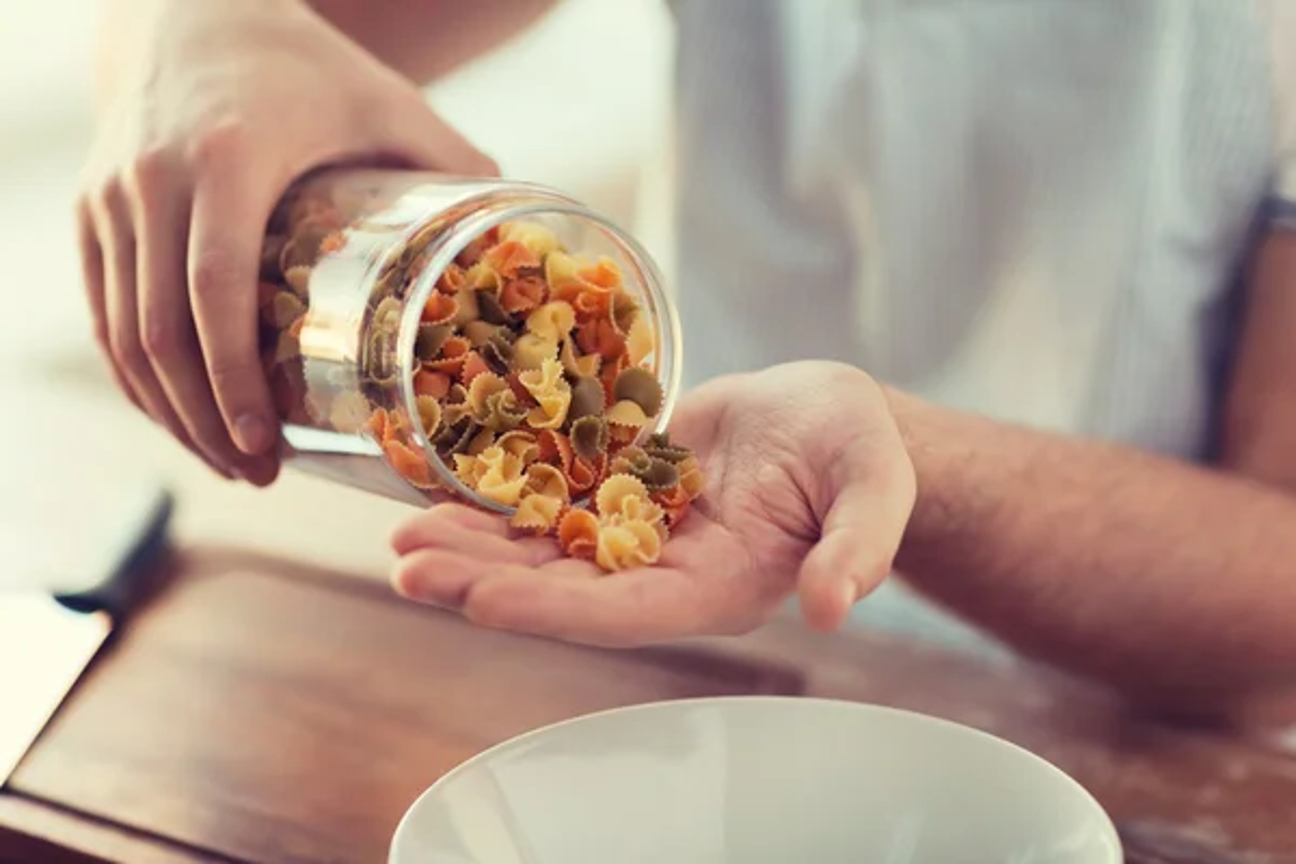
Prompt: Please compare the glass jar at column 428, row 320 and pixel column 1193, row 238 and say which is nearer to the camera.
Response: the glass jar at column 428, row 320

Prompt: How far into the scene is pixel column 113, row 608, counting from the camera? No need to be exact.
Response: 74 cm

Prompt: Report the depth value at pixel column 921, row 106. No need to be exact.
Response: 85 cm

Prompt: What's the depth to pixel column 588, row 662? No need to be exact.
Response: 71 cm

